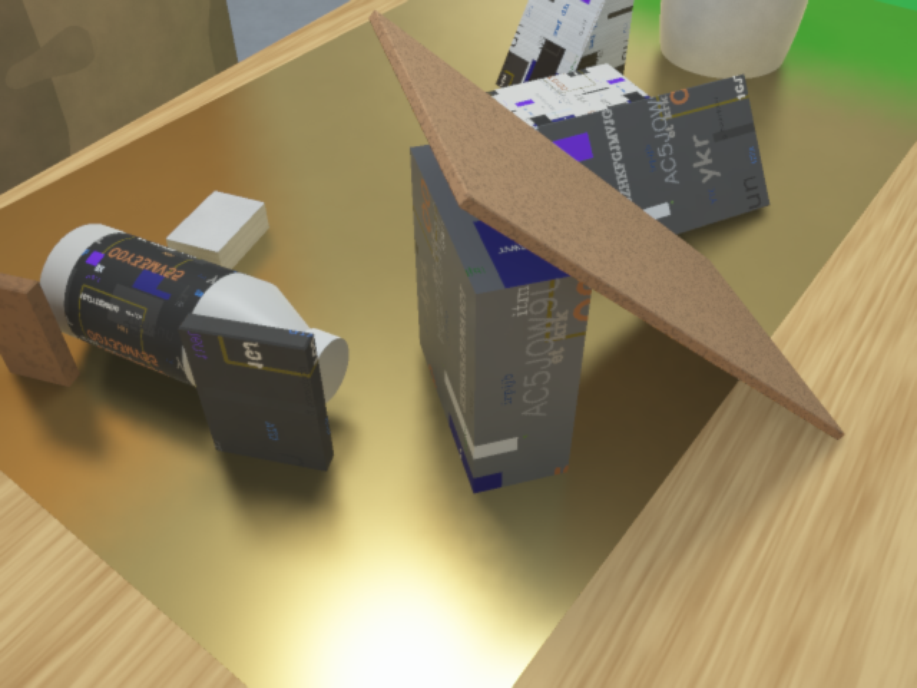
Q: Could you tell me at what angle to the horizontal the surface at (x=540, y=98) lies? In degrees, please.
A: 0
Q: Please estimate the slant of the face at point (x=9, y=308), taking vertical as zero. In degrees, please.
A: 0
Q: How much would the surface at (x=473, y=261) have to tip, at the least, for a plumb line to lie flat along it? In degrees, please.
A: 90
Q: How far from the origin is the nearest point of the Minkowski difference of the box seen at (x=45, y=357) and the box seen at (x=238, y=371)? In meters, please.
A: 0.081
